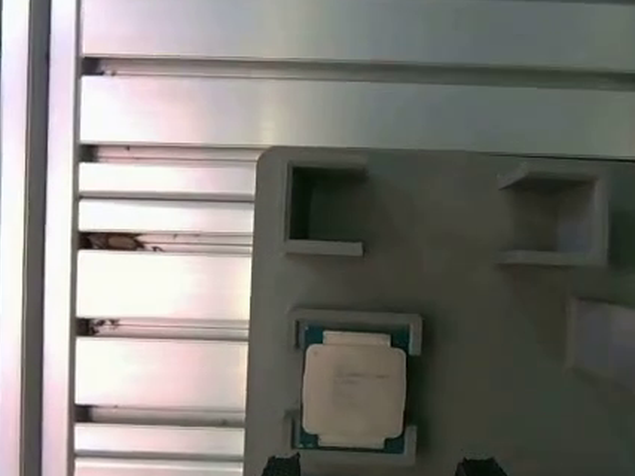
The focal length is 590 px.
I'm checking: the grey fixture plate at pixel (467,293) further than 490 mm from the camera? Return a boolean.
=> false
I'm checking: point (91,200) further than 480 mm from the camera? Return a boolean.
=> false
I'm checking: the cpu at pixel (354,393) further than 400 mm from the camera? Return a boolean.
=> false
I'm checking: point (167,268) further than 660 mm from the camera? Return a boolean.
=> false
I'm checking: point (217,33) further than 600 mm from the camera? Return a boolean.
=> false
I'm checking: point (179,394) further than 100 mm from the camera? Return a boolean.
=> true
